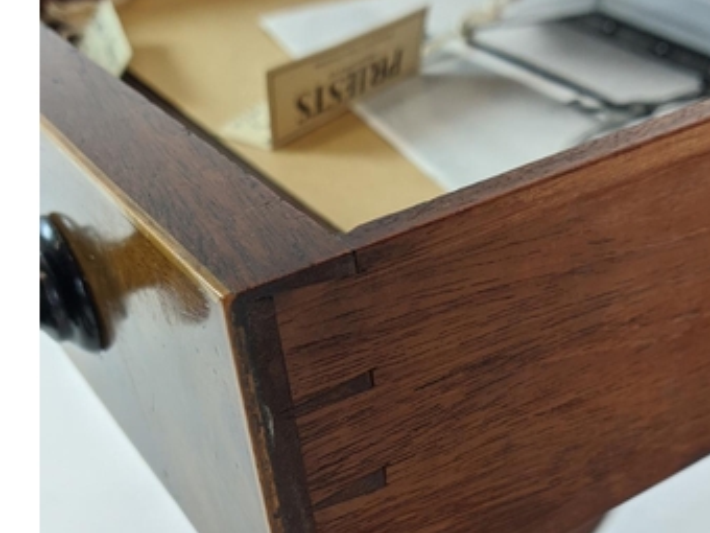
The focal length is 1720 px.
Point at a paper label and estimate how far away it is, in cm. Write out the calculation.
Pixel: (341, 76)
Edges: (270, 118), (422, 30)
Apparent size = √((422 - 270)² + (118 - 30)²) = 176 px
Actual size ≈ 6.8 cm
Depth = focal length · actual size / apparent size = 1720 · 6.8 / 176 = 66.5 cm
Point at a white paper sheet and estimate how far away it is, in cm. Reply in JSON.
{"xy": [516, 101], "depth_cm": 68.7}
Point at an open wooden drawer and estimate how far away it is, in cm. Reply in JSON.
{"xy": [443, 297], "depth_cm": 50.5}
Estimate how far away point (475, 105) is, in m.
0.684
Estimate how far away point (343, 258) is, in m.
0.482
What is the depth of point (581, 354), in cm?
54.8
